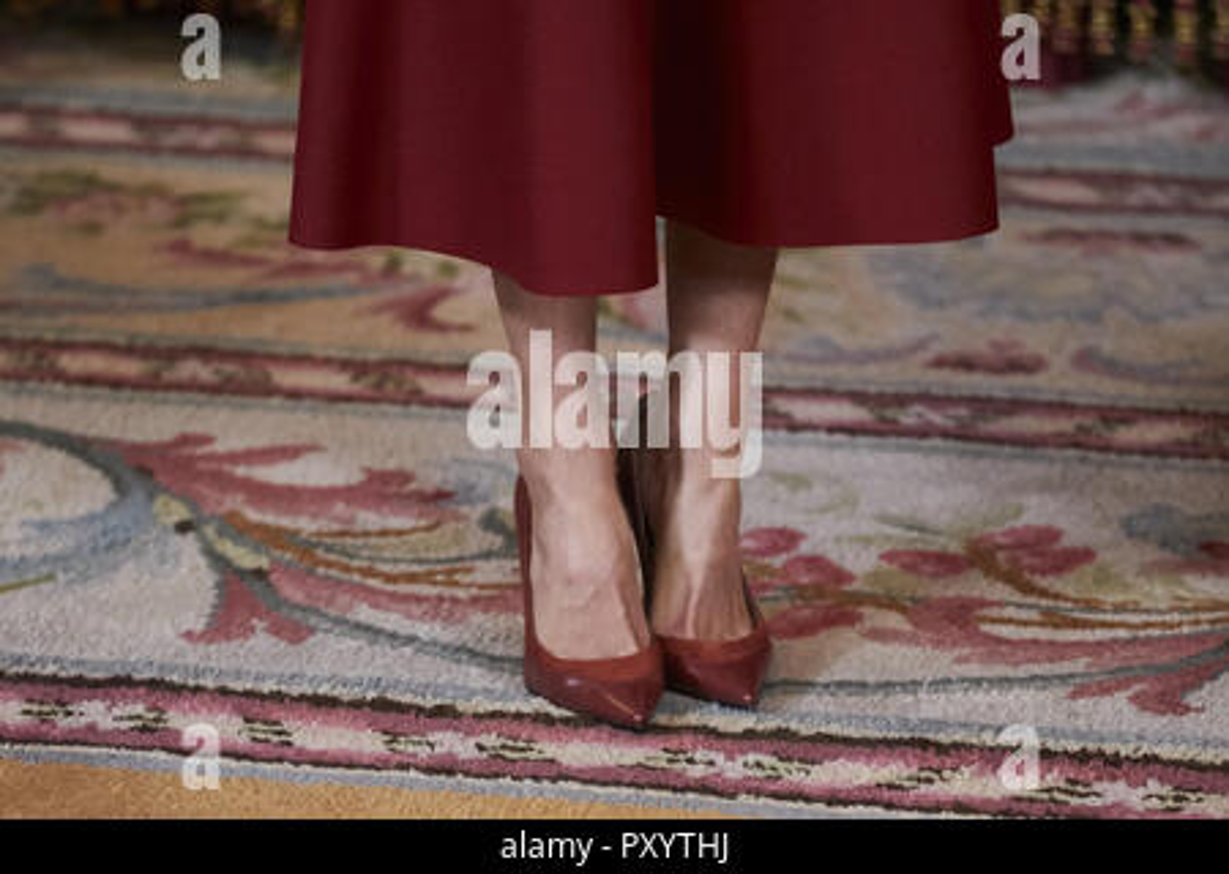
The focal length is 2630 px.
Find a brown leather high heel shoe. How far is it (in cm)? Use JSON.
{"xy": [700, 654], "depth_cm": 177.7}
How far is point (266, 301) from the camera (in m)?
2.50
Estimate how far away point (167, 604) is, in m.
1.89
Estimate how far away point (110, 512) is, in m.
2.02
